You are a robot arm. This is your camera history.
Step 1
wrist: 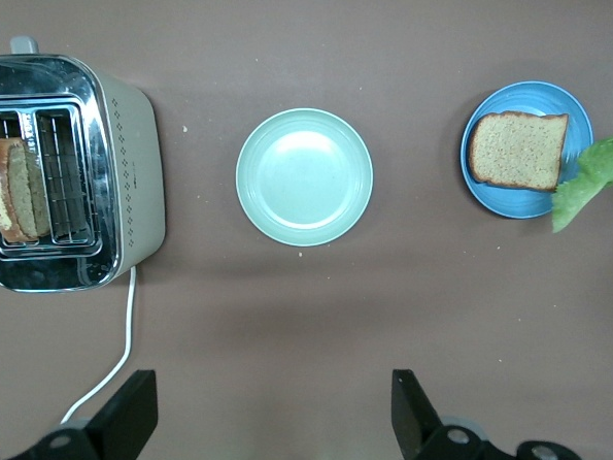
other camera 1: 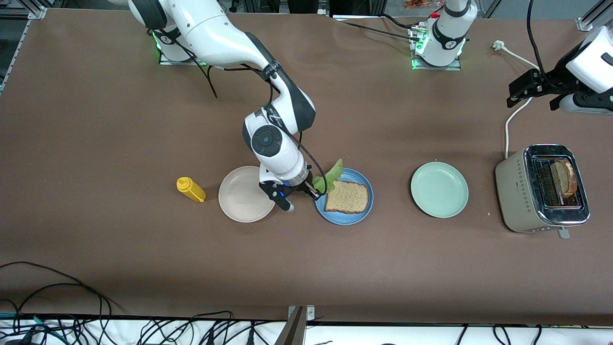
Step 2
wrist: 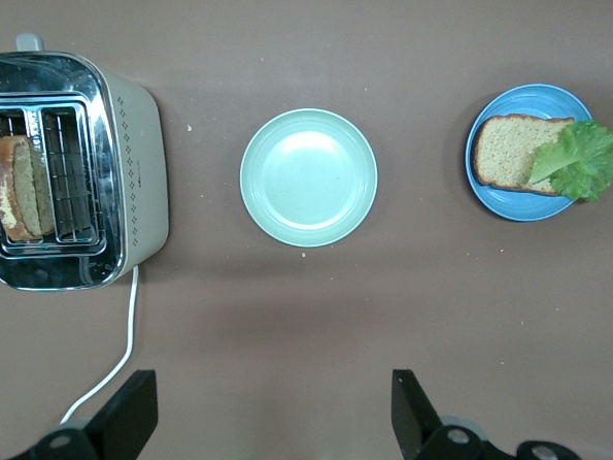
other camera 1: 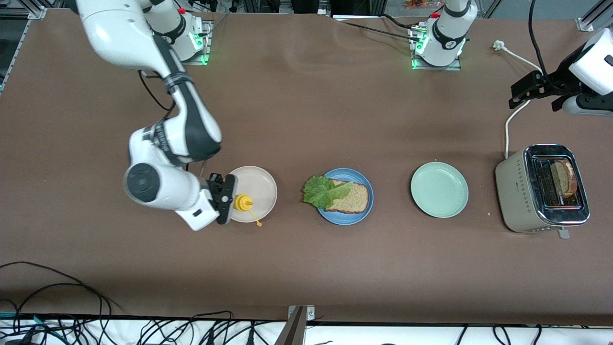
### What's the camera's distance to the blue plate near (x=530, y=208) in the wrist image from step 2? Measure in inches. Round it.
24 inches

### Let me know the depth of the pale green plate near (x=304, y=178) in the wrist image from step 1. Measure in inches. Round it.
23 inches

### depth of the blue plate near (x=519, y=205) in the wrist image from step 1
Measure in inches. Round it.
24 inches

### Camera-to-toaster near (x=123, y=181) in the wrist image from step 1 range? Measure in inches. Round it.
17 inches

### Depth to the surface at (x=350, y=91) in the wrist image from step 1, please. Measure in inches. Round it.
23 inches

